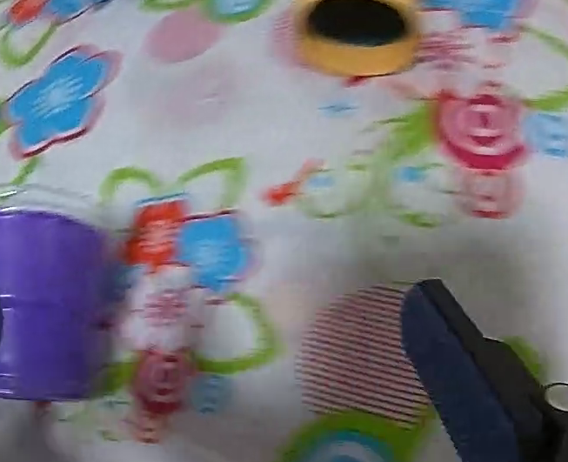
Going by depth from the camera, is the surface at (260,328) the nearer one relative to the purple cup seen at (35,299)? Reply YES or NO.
NO.

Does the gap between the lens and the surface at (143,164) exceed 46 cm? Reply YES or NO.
NO.

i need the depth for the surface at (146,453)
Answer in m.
0.202 m.

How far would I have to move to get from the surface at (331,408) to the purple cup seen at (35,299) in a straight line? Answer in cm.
12.1 cm.

